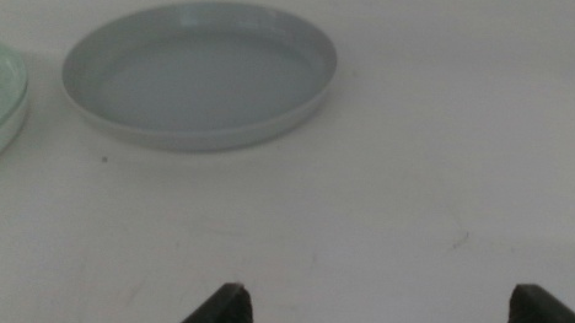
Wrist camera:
Lateral offset, tool tip to the light grey-blue bowl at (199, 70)? Use a full sentence.
Taken left-right from the claw, the light grey-blue bowl is located 4.8 in to the left.

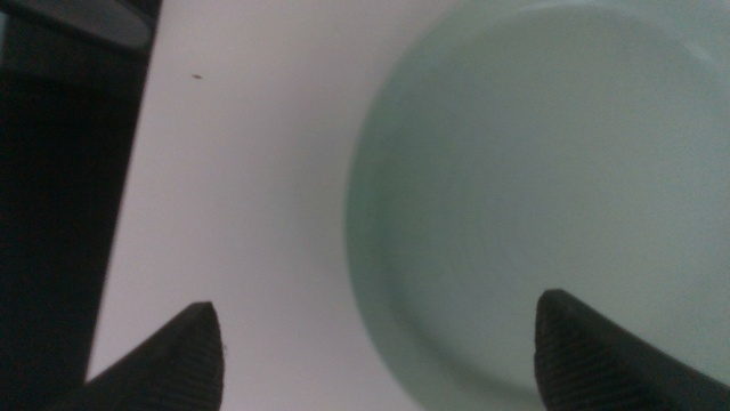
Lateral offset, tool tip to the green bowl at (548, 171)? Use a full sentence.
Taken left-right from the claw, the green bowl at (548, 171) is located 2.8 in to the right.

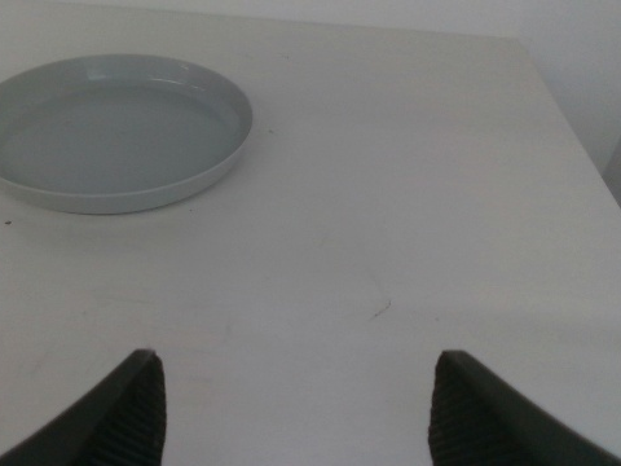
Lateral offset, tool tip to the grey-blue bowl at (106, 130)? Use a full sentence.
Taken left-right from the claw, the grey-blue bowl is located 4.9 in to the left.

